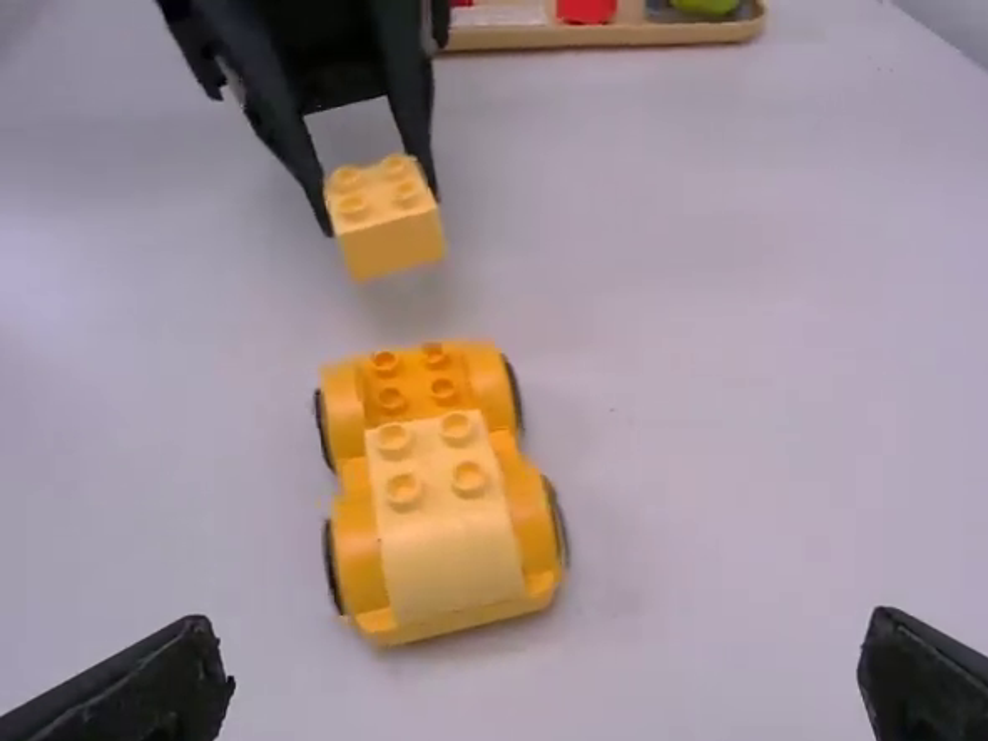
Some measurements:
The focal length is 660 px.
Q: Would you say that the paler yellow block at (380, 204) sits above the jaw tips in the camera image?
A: yes
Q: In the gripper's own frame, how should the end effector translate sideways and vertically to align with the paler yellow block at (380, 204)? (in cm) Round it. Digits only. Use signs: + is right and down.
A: -5, -4
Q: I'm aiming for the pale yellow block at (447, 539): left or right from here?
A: left
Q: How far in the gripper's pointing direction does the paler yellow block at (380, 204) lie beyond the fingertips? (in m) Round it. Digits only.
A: 0.14
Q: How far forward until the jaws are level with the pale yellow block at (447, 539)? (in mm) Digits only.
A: 55
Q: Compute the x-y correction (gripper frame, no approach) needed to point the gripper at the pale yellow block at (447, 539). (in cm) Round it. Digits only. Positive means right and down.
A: -2, 2
